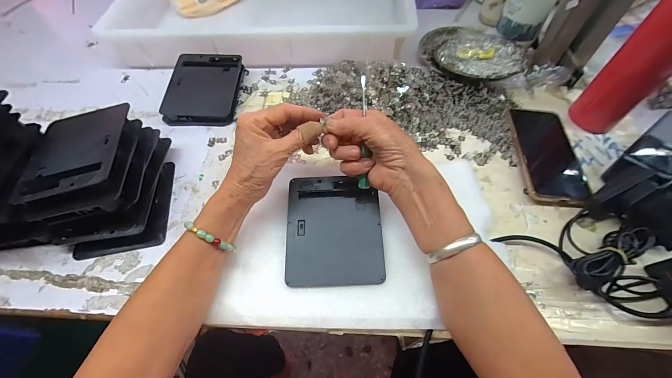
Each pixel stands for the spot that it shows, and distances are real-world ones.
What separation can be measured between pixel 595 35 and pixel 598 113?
12.1 cm

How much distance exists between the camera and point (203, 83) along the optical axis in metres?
0.50

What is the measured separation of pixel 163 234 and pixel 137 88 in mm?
328

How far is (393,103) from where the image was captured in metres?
0.47

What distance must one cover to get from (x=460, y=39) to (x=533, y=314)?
457 mm

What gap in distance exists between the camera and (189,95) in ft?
1.62

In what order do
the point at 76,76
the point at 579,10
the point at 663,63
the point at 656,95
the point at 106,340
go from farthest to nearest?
the point at 76,76, the point at 656,95, the point at 579,10, the point at 663,63, the point at 106,340

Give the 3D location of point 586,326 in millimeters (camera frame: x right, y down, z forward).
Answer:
(251, 138, 300)

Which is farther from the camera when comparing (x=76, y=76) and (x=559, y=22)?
(x=76, y=76)

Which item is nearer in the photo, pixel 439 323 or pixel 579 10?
pixel 439 323

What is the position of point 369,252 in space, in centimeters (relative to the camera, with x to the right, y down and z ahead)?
(3.8, 7.3, 34.3)

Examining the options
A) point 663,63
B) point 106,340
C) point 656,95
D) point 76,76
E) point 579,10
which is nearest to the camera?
point 106,340

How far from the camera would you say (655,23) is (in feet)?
1.11

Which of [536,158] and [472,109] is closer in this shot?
[472,109]

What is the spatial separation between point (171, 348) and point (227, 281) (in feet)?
0.26

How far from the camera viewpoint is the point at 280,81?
536 millimetres

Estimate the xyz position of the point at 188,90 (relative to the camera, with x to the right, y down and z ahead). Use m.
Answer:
(-0.245, -0.164, 0.497)

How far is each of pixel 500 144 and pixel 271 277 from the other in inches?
14.18

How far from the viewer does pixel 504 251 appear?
332mm

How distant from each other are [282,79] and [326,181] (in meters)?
0.26

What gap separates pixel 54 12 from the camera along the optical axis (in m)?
0.73

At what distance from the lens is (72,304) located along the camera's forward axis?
13.37 inches

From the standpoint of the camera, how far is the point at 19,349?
646 millimetres
